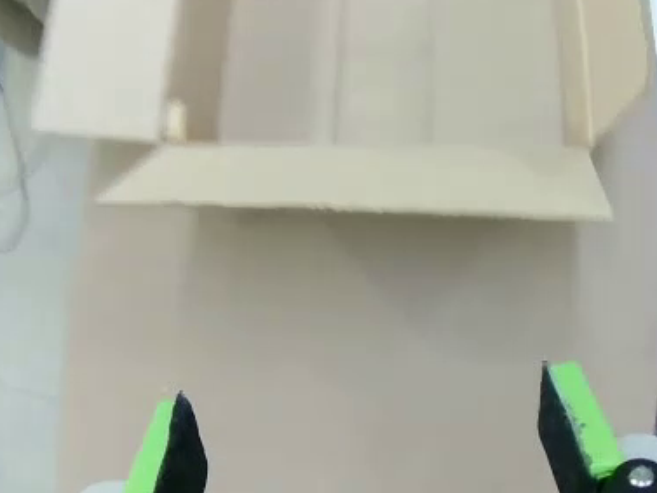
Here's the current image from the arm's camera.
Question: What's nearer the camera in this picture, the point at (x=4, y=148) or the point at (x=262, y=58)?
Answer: The point at (x=262, y=58)

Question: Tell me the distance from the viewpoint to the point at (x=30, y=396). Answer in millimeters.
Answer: Around 1647 millimetres

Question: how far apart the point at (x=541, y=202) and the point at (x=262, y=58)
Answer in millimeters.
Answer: Around 370 millimetres

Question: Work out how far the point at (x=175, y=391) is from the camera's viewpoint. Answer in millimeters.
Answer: Around 606 millimetres

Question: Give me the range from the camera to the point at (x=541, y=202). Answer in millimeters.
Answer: Around 359 millimetres

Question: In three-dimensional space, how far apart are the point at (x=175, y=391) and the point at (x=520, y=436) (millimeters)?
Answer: Around 332 millimetres

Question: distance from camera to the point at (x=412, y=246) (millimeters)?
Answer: Around 571 millimetres

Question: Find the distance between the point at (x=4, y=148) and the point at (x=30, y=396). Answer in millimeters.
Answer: Around 763 millimetres

